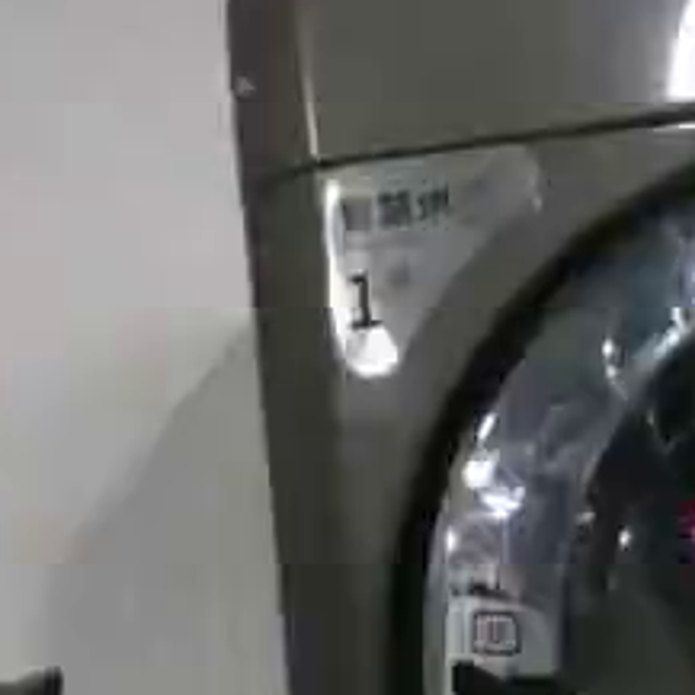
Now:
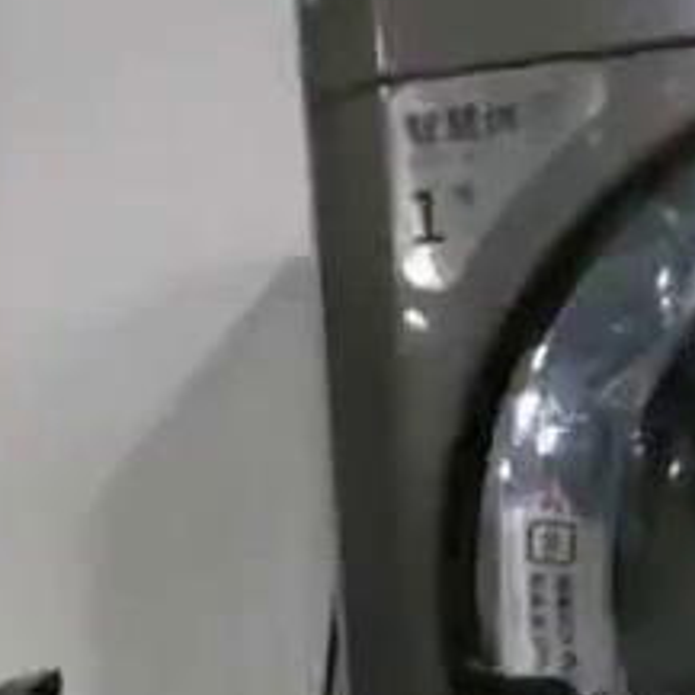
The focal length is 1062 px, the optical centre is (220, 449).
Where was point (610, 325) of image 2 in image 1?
[552, 403]
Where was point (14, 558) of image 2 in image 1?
out of view
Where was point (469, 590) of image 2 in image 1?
[419, 680]
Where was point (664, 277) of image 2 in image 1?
[605, 355]
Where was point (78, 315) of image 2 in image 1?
[31, 389]
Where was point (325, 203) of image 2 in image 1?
[264, 286]
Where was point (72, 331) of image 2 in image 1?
[24, 405]
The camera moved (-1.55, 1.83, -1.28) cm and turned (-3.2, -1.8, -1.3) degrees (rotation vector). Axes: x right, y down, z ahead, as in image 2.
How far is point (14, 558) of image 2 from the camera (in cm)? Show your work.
Match in image 1: out of view, so can't triangulate
Depth by eye ≈ 150.7 cm
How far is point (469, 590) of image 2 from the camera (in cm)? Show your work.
Match in image 1: (419, 680)
Lens distortion: small
Corrected for the turn = (419, 680) rotated by (3.2, 1.8, 1.3) degrees = (447, 625)
Parallax in y = 625 - 590 = 35 px
Pixels from centre = 625 - 449 = 176 px
Depth = (focal length × move down - pixels from centre × move ahead) / parallax = (1062 × 1.83 - 176 × (-1.28)) / 35 = (1943.46 - (-225.28)) / 35 = 2168.74 / 35 = 62.0 cm
